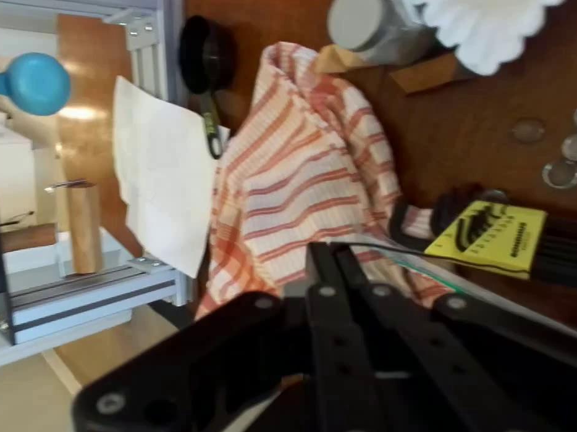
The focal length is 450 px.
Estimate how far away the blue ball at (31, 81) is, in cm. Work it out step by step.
Physical span ≈ 6.9 cm
Edges: (17, 107), (46, 54)
Apparent span = √((46 − 17)² + (107 − 54)²) = 60 px
Depth = focal length × physical span ÷ apparent span = 450 × 6.9 ÷ 60 = 51.8 cm
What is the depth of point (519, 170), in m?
0.347
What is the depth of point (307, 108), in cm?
45.7
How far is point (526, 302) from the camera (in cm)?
35.6
